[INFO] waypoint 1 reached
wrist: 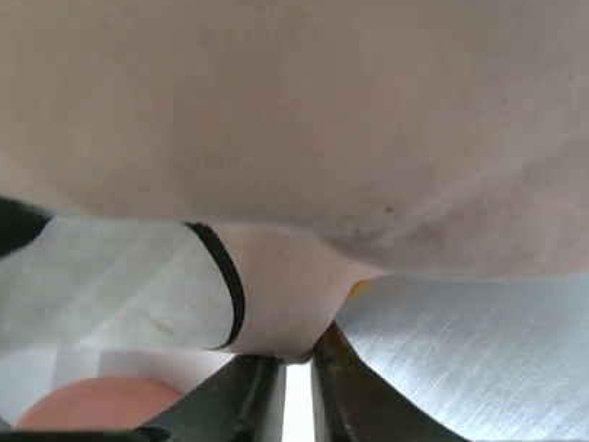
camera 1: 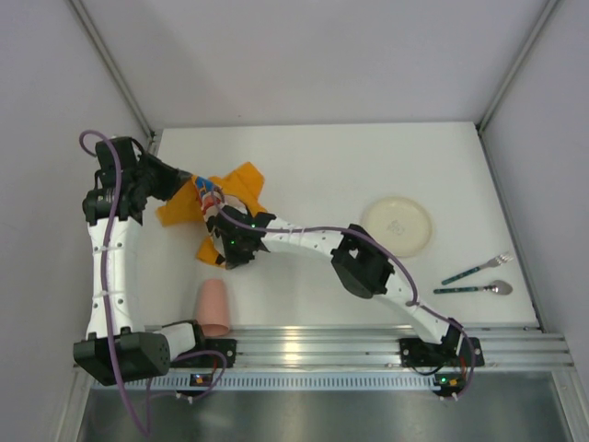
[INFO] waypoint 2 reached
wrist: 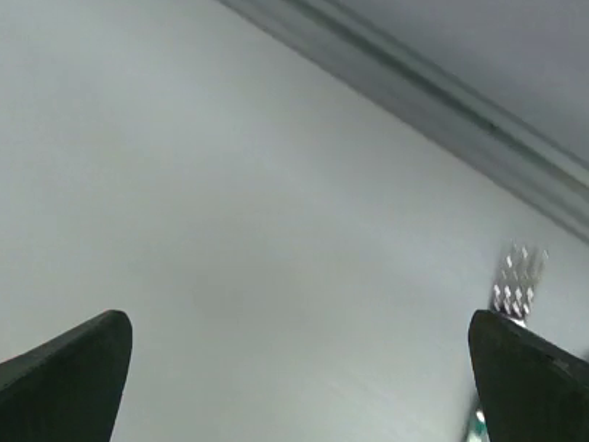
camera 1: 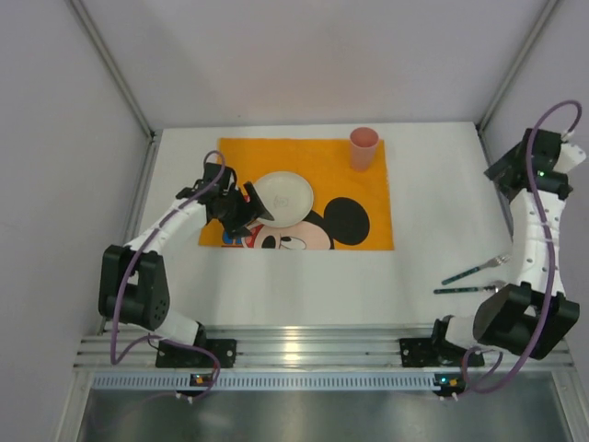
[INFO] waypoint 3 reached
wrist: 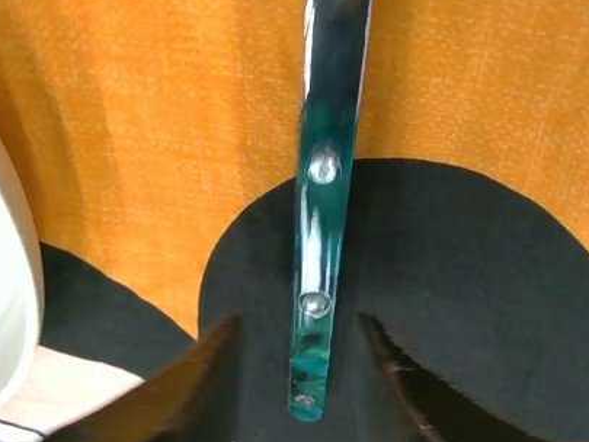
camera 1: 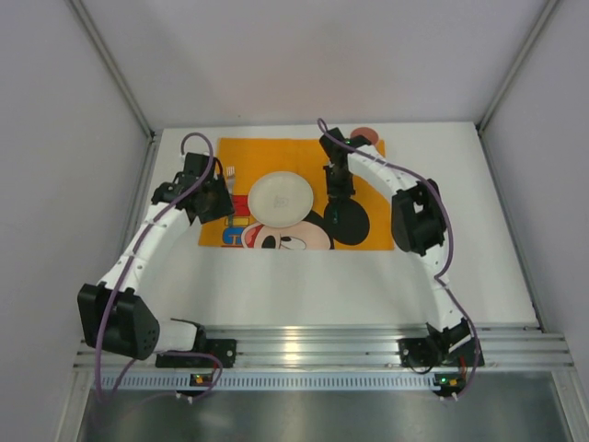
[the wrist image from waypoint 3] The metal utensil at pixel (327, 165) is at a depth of 123 millimetres.
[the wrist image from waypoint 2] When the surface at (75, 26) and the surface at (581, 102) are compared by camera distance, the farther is the surface at (75, 26).
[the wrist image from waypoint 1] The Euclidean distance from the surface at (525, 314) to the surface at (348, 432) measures 61 millimetres.
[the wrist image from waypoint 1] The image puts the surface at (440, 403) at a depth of 138 millimetres.
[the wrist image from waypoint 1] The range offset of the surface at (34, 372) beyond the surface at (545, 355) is 110 millimetres.
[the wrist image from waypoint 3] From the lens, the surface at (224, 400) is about 113 millimetres away.
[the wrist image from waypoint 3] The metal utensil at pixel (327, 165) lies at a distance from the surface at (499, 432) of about 67 millimetres.
